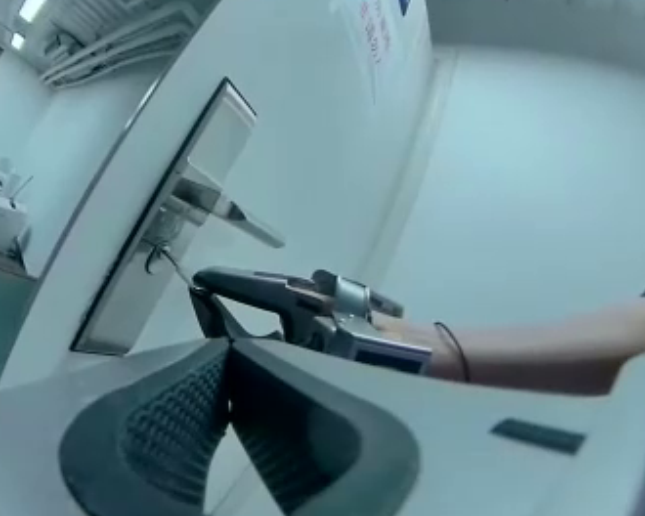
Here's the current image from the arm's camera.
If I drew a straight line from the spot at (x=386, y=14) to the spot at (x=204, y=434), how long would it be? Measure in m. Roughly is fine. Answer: ~0.80m
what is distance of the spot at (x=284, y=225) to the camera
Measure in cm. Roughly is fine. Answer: ~49cm
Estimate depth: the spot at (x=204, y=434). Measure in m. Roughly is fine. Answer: ~0.10m
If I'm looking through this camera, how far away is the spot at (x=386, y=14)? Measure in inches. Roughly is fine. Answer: ~22in
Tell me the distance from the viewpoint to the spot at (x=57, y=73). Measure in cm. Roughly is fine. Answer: ~260cm
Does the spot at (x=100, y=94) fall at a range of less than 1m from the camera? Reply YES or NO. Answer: NO
